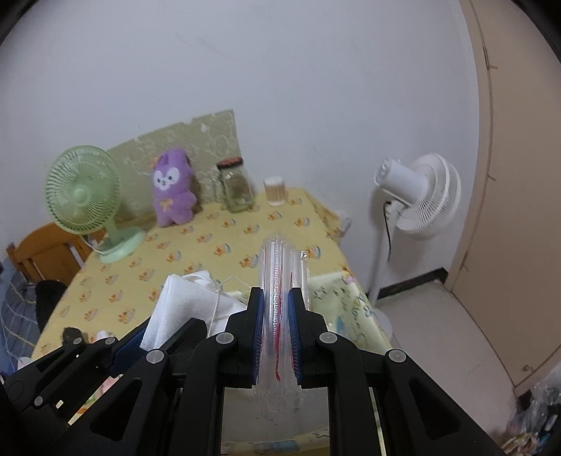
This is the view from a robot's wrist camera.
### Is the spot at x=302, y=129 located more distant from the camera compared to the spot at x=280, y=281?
yes

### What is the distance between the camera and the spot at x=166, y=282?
4.7 in.

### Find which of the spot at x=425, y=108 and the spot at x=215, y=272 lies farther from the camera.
Farther: the spot at x=425, y=108

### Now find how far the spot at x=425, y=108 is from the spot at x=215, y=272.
Just about 35.5 in.

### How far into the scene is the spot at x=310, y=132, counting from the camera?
Roughly 25.9 in.

